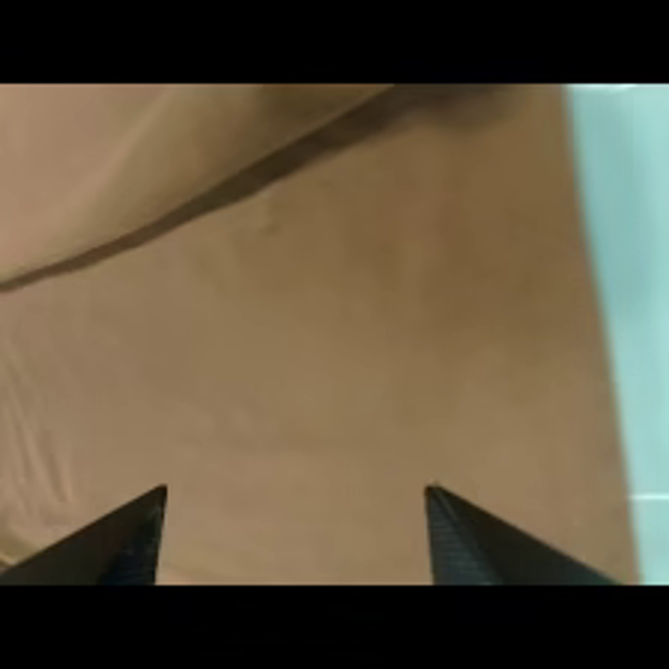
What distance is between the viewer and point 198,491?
1.110 ft

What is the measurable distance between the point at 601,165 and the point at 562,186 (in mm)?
11

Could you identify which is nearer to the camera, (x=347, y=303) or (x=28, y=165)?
(x=347, y=303)

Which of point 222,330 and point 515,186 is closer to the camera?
point 515,186

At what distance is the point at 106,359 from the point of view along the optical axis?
1.162ft

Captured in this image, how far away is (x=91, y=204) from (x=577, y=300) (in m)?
0.22

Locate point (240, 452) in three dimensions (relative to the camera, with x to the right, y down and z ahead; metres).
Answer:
(-0.023, 0.037, 0.311)

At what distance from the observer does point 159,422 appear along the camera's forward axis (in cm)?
34.2

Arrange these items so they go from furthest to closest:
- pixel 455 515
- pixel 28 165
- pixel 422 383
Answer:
pixel 28 165
pixel 422 383
pixel 455 515

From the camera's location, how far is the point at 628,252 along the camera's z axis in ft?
0.61

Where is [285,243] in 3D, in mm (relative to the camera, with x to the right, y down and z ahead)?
(-2, -49, 259)

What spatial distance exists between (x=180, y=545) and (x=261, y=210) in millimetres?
189

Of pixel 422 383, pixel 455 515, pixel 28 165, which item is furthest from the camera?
pixel 28 165

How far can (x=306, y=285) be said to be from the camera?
0.851 feet

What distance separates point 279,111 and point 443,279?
3.31 inches

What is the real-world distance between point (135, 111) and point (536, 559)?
237 millimetres

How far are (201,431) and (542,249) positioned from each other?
0.18 meters

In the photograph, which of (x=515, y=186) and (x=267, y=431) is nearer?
(x=515, y=186)

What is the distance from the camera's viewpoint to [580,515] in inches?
8.58

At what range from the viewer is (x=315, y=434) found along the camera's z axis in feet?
0.92

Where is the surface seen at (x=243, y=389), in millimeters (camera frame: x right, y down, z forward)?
(-20, 8, 298)

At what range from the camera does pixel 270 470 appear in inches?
11.89

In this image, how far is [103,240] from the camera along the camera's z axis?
1.071ft
